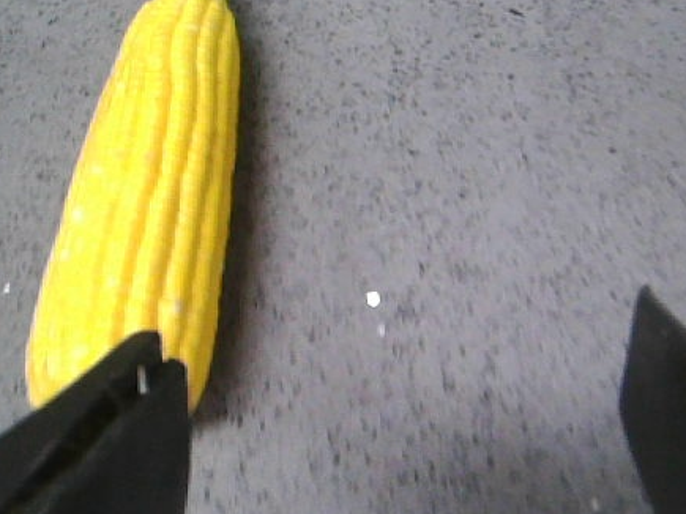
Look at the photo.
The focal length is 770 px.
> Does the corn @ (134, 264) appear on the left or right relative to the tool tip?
Left for the corn @ (134, 264).
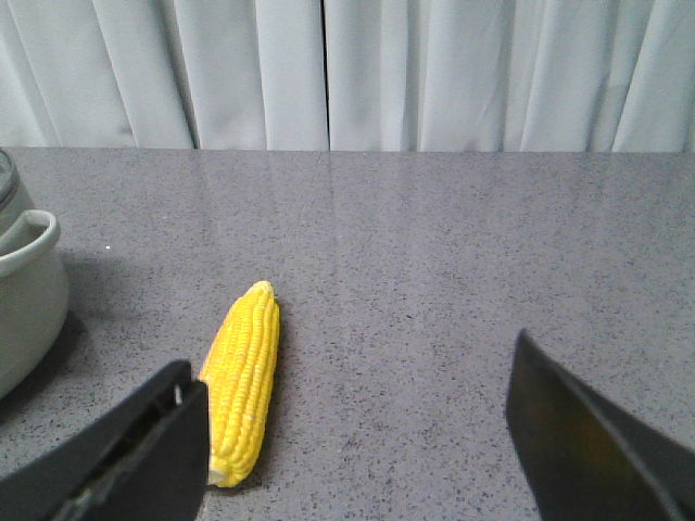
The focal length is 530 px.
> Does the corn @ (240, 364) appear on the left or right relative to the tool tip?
Left for the corn @ (240, 364).
